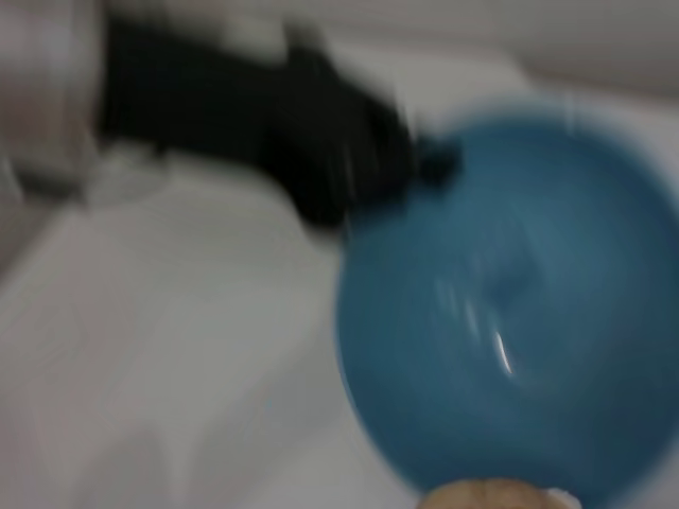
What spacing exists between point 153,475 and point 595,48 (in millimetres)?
416

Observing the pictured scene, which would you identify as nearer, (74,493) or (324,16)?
(74,493)

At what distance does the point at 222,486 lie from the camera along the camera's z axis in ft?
1.30

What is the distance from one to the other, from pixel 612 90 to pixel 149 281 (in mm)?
380

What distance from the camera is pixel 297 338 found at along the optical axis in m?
0.43

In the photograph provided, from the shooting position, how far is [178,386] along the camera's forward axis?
44.8cm

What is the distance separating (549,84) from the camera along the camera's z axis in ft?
1.55

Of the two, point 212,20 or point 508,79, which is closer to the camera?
point 508,79

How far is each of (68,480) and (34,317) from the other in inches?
6.28

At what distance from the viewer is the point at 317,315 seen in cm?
43.0

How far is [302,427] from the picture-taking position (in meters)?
0.39

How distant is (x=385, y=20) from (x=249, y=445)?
0.37m

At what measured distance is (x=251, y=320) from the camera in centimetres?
45.0

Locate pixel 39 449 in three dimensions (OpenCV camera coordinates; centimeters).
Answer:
(-21.9, 13.8, 46.2)

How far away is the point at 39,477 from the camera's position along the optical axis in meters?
0.45

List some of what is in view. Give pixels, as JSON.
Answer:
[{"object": "pastry", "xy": [483, 494]}]

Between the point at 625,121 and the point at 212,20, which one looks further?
the point at 212,20

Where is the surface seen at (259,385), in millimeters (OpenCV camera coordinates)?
(-57, 85, 421)
